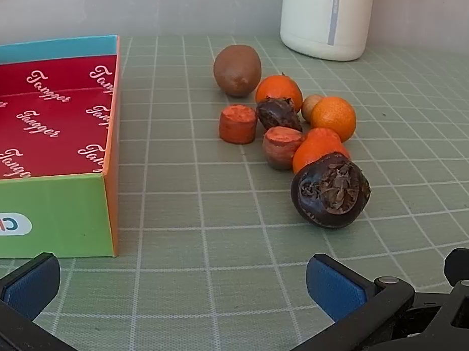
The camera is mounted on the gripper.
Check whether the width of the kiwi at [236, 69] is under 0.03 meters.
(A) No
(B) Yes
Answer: (A) No
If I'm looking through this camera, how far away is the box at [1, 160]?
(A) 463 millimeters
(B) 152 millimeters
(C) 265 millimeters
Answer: (C) 265 millimeters
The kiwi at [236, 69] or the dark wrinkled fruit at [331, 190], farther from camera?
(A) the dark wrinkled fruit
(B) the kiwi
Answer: (B) the kiwi
